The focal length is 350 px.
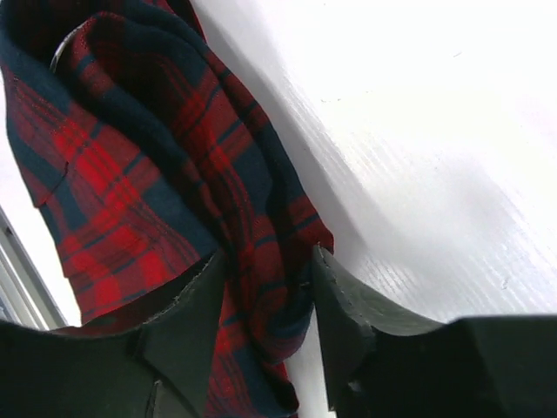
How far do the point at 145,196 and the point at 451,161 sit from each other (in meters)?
0.149

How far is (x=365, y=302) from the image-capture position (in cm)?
8.3

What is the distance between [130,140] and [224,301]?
9.1 cm

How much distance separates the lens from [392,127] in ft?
0.557

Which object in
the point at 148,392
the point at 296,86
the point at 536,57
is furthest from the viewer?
the point at 296,86

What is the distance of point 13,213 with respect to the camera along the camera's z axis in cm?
37.1

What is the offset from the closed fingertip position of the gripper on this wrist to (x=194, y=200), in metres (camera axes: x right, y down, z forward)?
(-0.037, -0.024, 0.023)

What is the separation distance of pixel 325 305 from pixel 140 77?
0.150 meters

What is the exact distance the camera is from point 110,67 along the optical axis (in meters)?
0.171

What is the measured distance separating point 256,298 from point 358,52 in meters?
0.134

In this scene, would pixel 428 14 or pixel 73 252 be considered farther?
pixel 73 252

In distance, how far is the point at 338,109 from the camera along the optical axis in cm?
18.1

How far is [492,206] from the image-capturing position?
155 millimetres

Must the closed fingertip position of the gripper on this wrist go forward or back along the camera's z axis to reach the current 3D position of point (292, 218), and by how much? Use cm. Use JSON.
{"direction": "forward", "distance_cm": 3.2}

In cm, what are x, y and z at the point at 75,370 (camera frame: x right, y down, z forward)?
(-2.8, 2.2, 4.6)

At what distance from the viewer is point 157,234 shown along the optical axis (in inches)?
6.99

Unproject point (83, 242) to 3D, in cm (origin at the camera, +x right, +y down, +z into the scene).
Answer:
(-12.9, 2.2, 22.2)

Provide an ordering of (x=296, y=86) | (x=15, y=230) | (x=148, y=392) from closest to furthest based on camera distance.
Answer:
(x=148, y=392), (x=296, y=86), (x=15, y=230)

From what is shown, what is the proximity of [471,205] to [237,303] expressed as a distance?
0.123 m

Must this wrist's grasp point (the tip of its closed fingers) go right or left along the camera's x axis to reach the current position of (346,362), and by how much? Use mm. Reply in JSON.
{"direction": "right", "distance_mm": 21}

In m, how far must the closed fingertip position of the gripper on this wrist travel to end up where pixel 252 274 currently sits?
0.023

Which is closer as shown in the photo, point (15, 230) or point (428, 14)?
point (428, 14)

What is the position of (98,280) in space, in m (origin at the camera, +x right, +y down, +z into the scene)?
(-0.125, 0.050, 0.235)

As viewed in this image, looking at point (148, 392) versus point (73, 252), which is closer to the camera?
point (148, 392)

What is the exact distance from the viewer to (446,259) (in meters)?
0.169

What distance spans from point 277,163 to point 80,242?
0.145 meters

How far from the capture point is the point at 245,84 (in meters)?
0.204
